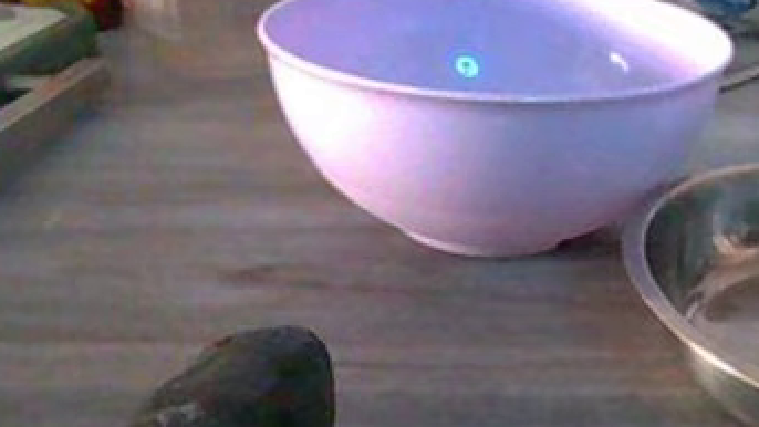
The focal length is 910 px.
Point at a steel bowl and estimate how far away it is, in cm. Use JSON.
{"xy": [751, 259], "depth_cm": 25.5}
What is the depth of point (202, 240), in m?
0.274
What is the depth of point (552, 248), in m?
0.267
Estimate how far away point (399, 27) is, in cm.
31.6
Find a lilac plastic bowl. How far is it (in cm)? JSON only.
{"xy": [494, 113], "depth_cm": 21.6}
